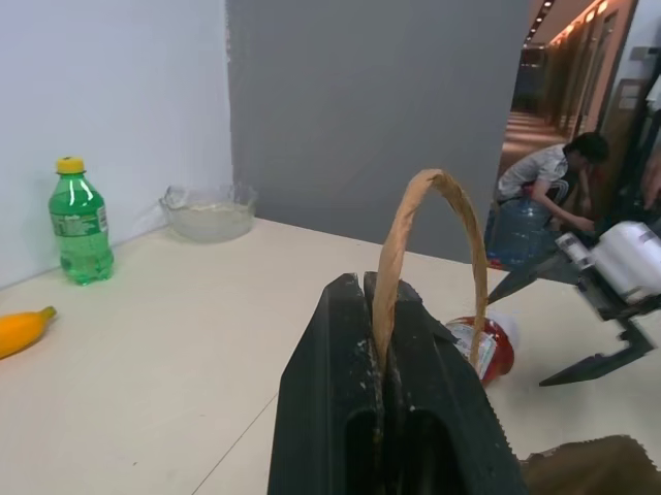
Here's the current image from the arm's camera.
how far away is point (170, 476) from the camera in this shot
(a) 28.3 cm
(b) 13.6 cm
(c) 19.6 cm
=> (a)
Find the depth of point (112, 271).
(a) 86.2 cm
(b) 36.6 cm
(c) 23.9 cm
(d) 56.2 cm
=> (d)
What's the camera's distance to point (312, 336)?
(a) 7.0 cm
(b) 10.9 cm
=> (a)
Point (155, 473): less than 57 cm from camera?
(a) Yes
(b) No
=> (a)
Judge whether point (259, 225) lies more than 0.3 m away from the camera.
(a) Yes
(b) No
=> (a)
